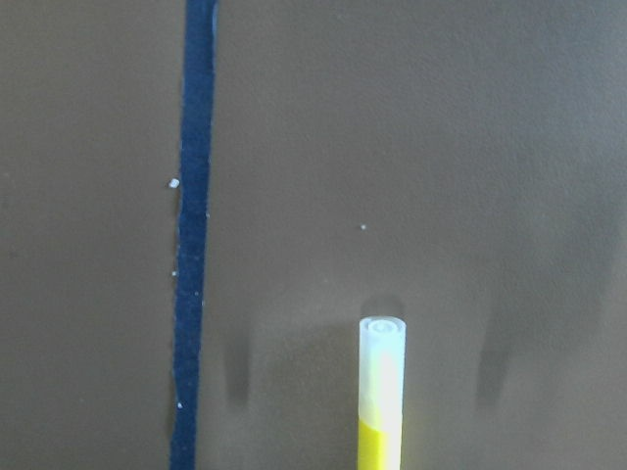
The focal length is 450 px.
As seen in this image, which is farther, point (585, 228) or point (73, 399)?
point (73, 399)

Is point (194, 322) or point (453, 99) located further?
point (194, 322)

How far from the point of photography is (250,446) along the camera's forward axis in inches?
6.84

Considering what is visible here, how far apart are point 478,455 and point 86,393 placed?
150 millimetres

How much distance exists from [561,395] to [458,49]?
0.419 ft

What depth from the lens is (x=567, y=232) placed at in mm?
151

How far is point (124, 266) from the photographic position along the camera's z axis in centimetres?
15.7

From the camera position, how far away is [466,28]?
136 millimetres

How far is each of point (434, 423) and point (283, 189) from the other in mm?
104

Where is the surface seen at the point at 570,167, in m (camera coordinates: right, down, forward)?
(0.082, -0.021, 0.146)

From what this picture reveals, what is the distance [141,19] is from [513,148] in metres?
0.12

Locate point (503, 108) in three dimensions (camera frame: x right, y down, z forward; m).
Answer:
(0.059, -0.039, 0.142)

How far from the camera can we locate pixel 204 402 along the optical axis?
170 mm

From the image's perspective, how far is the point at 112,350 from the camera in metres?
0.17

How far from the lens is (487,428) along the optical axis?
0.17 m

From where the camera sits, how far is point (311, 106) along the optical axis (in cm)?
14.3

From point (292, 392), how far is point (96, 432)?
78mm

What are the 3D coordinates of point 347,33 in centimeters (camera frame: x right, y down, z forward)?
(1.0, -6.1, 13.8)

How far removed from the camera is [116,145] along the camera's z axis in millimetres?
147

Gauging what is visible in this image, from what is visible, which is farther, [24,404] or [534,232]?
[24,404]

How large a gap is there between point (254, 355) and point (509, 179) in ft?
0.35
